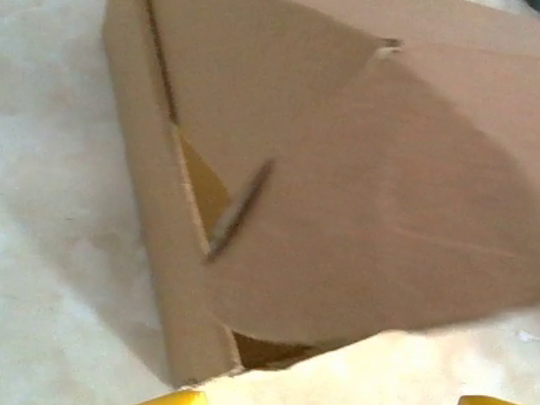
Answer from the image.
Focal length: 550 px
(1) I need to know which is nearer the camera, the box at (380, 163) or the spot at (130, 279).
Solution: The box at (380, 163) sits closer.
(2) I need to know which is nearer the camera, the spot at (432, 86) or the spot at (500, 326).
Solution: The spot at (432, 86) sits closer.
(3) I need to know which is nearer the camera, the spot at (533, 155) or the spot at (406, 31).
Solution: The spot at (533, 155) sits closer.
(4) Please report the distance between the lens and the spot at (264, 205). (in metres)
Solution: 0.075 metres or so.
(5) What's the depth of the spot at (254, 209) in this frame? (in metres)
Solution: Depth: 0.076 metres.
(6) How much is the distance from the spot at (264, 205) to the box at (380, 163)? (in metres)
Solution: Straight line: 0.017 metres.
